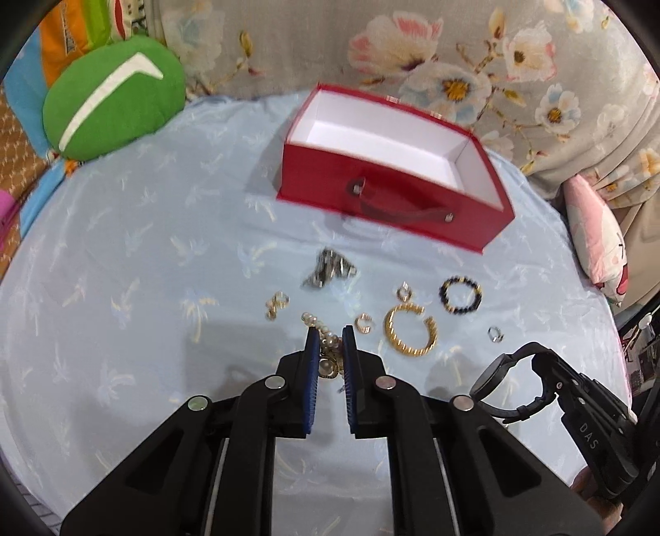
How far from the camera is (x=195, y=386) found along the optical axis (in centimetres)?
17.9

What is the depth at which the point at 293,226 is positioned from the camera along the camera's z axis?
30.6cm

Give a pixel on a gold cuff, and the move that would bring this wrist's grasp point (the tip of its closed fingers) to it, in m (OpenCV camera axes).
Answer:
(410,332), offset (0.085, 0.034, 0.123)

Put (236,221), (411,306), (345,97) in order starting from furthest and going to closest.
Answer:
(345,97)
(236,221)
(411,306)

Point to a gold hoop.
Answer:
[364,322]

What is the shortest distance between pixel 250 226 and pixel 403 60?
47.2 centimetres

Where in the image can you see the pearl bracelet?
(326, 334)

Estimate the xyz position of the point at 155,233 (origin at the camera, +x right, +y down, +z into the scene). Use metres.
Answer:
(-0.213, -0.041, 0.255)

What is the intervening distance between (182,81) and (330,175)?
501mm

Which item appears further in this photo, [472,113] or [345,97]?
[472,113]

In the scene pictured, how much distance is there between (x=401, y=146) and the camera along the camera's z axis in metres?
0.47

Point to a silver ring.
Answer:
(495, 333)

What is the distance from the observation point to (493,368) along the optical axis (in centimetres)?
15.9

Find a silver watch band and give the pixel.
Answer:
[328,268]

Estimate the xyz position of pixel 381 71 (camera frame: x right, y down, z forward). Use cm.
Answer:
(11.2, -42.7, 42.2)

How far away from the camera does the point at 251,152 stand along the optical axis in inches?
15.16

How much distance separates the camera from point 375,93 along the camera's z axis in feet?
1.57

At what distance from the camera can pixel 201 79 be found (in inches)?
16.85

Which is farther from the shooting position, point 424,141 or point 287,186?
point 424,141

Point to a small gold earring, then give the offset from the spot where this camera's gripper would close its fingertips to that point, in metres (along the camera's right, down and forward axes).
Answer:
[275, 304], offset (-0.053, 0.001, 0.111)

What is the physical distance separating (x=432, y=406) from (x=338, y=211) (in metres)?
0.30

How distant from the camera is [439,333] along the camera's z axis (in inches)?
10.20

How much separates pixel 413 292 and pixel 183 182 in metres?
0.35
